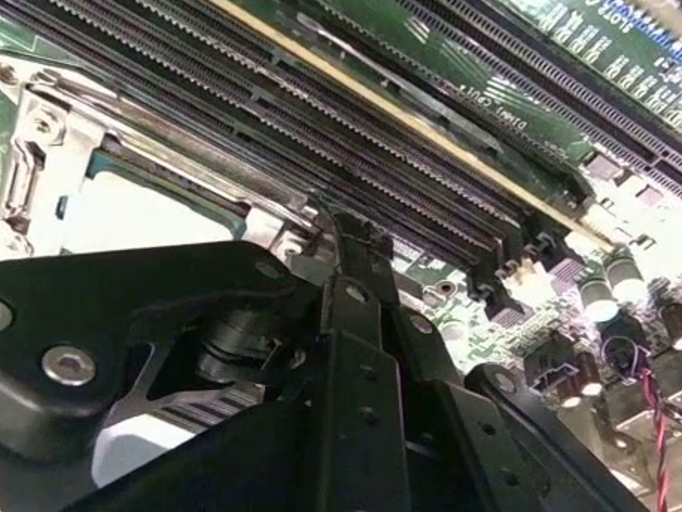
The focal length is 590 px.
checking depth order, the point at (404, 0) or the point at (507, 442) nearer the camera? Use a full sentence.
In this photo, of the point at (404, 0) and the point at (507, 442), the one closer to the camera is the point at (507, 442).
Please determine how far apart the point at (276, 49) and the point at (404, 0) are. (in cm) Use a full sentence.
A string stretched from the point at (276, 49) to the point at (404, 0) would measure 3.0 cm.
What depth would a depth sensor at the camera report for the point at (100, 332)? (in cm) Use a full sentence.
The range from the camera to the point at (100, 332) is 7.5 cm.
Say the depth of the point at (438, 508). (in cm) Use a full sentence.
By my estimate, the point at (438, 508) is 8.0 cm from the camera.
Find the distance between the point at (283, 413) and the camera. (in cm) Use a full sentence.
The z-distance from the camera to the point at (283, 413) is 8.3 cm.
Depth estimate for the point at (170, 456), please. (in cm) Use a full sentence.
The camera sees the point at (170, 456) at a depth of 6.8 cm.
